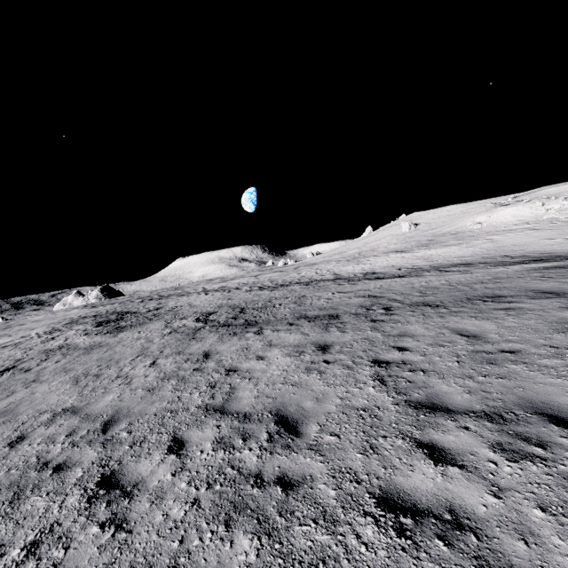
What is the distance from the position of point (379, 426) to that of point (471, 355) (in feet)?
11.5

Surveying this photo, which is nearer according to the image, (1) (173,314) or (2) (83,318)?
(1) (173,314)

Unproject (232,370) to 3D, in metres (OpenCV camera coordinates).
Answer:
(-1.50, 2.50, 8.22)

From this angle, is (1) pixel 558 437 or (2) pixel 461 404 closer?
(1) pixel 558 437

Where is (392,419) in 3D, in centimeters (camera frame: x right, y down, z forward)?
(178, 222, 466)

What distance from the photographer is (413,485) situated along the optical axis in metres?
3.33

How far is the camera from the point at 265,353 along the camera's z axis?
923 centimetres

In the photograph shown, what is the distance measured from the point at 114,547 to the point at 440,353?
6970mm

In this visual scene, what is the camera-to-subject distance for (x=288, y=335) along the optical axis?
1104cm

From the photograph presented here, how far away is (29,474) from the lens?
191 inches

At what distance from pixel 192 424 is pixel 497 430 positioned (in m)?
5.10

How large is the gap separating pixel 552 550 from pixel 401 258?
120 ft

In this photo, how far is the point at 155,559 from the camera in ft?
9.76

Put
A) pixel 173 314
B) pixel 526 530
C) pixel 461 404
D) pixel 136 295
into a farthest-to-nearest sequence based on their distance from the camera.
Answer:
1. pixel 136 295
2. pixel 173 314
3. pixel 461 404
4. pixel 526 530

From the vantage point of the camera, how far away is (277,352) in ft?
29.9

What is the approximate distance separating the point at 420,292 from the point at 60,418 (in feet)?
50.4

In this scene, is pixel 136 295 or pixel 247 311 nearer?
pixel 247 311

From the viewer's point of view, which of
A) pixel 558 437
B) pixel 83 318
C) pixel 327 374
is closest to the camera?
pixel 558 437

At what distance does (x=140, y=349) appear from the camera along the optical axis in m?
12.9

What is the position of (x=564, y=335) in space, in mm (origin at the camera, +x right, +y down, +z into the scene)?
(6663, 1235, 6758)

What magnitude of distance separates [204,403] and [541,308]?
34.6 ft

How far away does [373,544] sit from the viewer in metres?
2.75

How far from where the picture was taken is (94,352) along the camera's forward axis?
546 inches
